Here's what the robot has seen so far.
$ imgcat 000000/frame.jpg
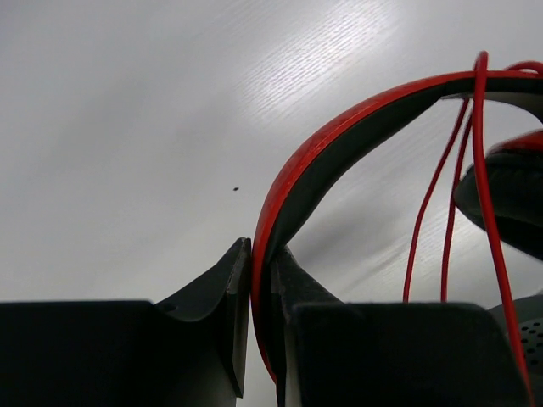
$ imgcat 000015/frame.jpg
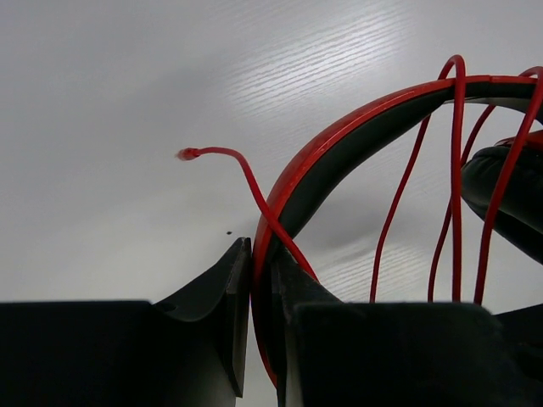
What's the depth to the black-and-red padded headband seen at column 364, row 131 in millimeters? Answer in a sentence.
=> The camera is separated from the black-and-red padded headband seen at column 364, row 131 by 115 millimeters.
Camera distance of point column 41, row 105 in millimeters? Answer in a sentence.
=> From the viewpoint of this photo, point column 41, row 105 is 294 millimeters away.
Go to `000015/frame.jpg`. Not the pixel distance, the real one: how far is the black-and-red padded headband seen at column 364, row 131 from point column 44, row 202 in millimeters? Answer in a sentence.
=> The distance of the black-and-red padded headband seen at column 364, row 131 from point column 44, row 202 is about 308 millimeters.
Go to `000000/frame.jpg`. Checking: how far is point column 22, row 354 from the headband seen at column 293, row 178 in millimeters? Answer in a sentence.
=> Point column 22, row 354 and the headband seen at column 293, row 178 sit about 91 millimeters from each other.
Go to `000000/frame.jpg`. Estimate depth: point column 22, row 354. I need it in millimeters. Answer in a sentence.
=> Point column 22, row 354 appears at a camera distance of 33 millimeters.
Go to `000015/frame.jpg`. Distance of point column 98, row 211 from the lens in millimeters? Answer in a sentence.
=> The distance between the lens and point column 98, row 211 is 307 millimeters.
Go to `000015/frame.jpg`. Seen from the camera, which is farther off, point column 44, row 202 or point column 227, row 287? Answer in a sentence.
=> Between point column 44, row 202 and point column 227, row 287, the object deeper in the scene is point column 44, row 202.
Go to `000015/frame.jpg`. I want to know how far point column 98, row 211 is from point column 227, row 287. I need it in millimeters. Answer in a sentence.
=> A straight line from point column 98, row 211 to point column 227, row 287 would be 267 millimeters long.
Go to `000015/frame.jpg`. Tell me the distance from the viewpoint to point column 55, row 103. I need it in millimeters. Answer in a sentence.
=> The picture puts point column 55, row 103 at a depth of 295 millimeters.
